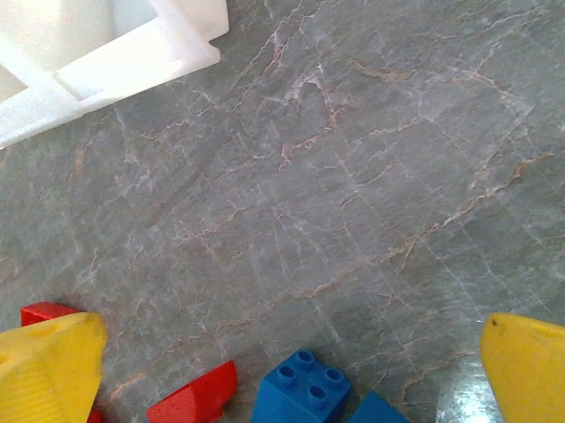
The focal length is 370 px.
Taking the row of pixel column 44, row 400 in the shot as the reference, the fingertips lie above it.
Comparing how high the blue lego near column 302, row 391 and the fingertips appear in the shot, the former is lower.
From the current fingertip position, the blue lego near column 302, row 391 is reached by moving 0.004 metres right, 0.078 metres down and 0.039 metres forward.
